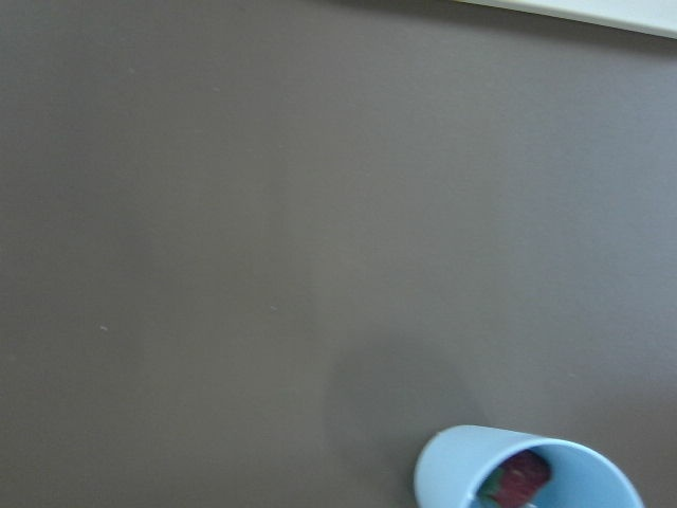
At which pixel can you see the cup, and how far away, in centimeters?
(454, 477), 20.8 centimeters

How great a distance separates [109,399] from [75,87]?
0.163 meters

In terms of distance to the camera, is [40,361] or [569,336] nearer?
[40,361]

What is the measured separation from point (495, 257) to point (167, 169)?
182 mm

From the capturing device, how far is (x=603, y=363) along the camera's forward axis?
268 millimetres

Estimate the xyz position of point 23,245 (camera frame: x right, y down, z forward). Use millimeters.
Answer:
(-158, -6, 245)

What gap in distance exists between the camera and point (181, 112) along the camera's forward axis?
10.38 inches

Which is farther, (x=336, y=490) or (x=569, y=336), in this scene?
(x=569, y=336)

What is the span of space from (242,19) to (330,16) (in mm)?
50

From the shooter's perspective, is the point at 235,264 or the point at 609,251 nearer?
the point at 235,264

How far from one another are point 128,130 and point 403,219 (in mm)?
154

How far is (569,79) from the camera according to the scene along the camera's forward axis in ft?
0.957

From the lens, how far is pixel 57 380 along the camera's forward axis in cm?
23.8

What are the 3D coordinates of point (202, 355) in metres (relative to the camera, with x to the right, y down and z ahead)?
(-0.068, 0.049, 0.247)

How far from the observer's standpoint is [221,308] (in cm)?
25.1

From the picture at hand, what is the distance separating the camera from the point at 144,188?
0.256m

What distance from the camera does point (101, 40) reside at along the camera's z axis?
0.265 m

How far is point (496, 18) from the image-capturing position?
11.52 inches
